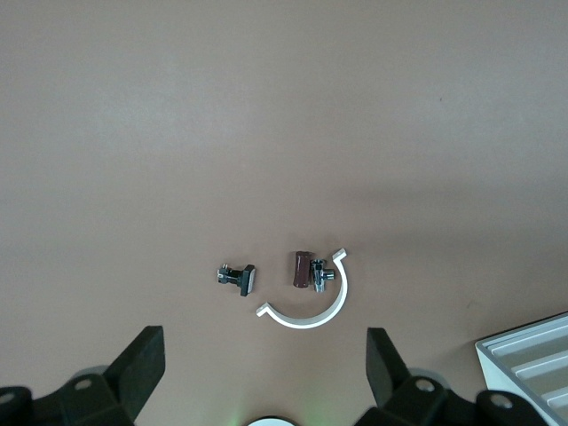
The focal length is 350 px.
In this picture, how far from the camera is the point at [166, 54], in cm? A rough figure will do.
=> Approximately 56 centimetres.
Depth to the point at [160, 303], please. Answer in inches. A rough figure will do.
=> Approximately 25 inches.
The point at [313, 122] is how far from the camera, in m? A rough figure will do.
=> Approximately 0.58 metres.
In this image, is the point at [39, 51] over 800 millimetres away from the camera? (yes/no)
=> No.
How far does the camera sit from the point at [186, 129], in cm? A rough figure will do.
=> Approximately 58 centimetres.
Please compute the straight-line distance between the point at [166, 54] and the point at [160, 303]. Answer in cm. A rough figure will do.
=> Approximately 44 centimetres.
